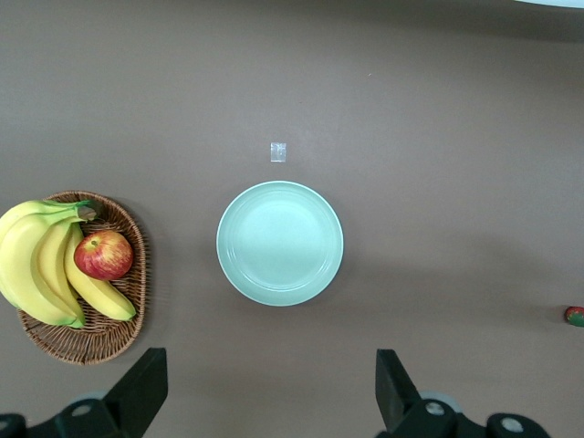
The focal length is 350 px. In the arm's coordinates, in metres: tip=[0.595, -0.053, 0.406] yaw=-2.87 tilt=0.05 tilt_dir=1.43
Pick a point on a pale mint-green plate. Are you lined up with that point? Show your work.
Pale mint-green plate: at (280, 232)
Going straight down, the gripper lands at: (293, 229)
Error right in the picture ≈ -0.021 m
Error up in the picture ≈ -0.005 m
Picture right, in the arm's axes = (cos(yaw), sin(yaw)) = (cos(-2.87), sin(-2.87)) = (-0.963, -0.268)
Picture up, in the arm's axes = (-sin(yaw), cos(yaw)) = (0.268, -0.963)
Move = error right × picture right + error up × picture up = -0.021 × (-0.963, -0.268) + (-0.005) × (0.268, -0.963) = (0.019, 0.010) m
New position = tip + move = (0.595, -0.053) + (0.019, 0.010) = (0.614, -0.043) m
Distance to move = √(0.019² + 0.010²) = 0.021 m
Lined up (within 0.02 m)? 0.021 ≥ 0.02, so no
